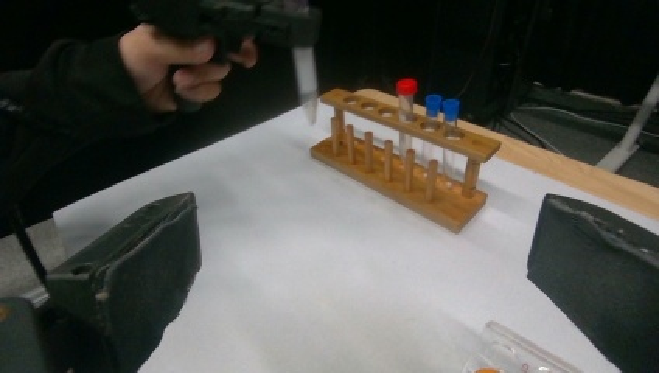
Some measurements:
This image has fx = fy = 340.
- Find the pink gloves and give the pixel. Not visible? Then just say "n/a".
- n/a
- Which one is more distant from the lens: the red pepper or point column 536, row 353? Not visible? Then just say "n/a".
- n/a
